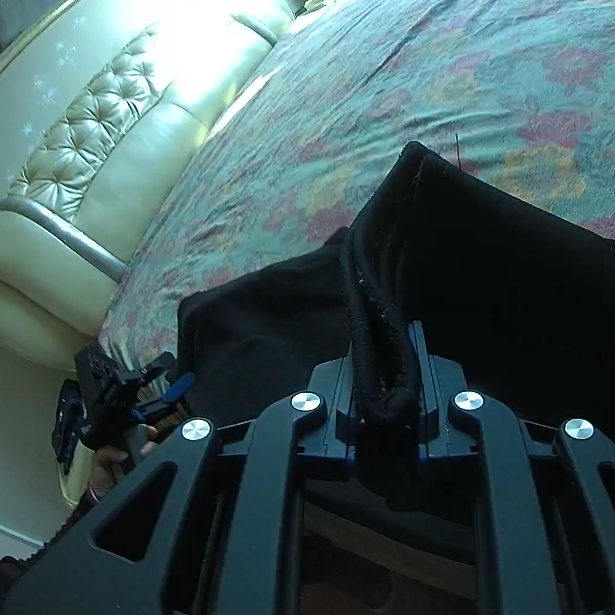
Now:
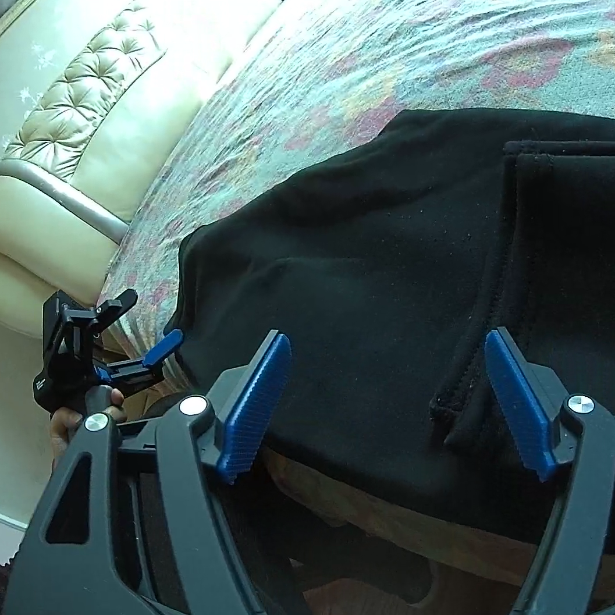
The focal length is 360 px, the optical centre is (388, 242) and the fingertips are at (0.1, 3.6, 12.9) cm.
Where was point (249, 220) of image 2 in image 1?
[232, 298]
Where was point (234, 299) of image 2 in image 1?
[223, 360]
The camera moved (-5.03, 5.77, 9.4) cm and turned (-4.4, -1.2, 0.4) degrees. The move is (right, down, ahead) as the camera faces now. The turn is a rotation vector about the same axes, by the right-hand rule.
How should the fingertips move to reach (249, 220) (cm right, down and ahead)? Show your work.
Same point in image 1: (232, 298)
Lens distortion: too large to triangulate
Depth by eye ≈ 30.2 cm
Right of the camera ≈ -12.3 cm
Down from the camera ≈ -2.0 cm
Offset = (right, down, depth) - fingertips = (-12.3, -2.0, 30.2) - (0.1, 3.6, 12.9) = (-12.4, -5.6, 17.3) cm
Between the fingers? no
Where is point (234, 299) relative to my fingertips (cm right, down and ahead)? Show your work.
Same point in image 1: (223, 360)
Lens distortion: too large to triangulate
Depth by eye ≈ 26.9 cm
Right of the camera ≈ -12.4 cm
Down from the camera ≈ 4.7 cm
Offset = (right, down, depth) - fingertips = (-12.4, 4.7, 26.9) - (0.1, 3.6, 12.9) = (-12.5, 1.1, 14.0) cm
Between the fingers? no
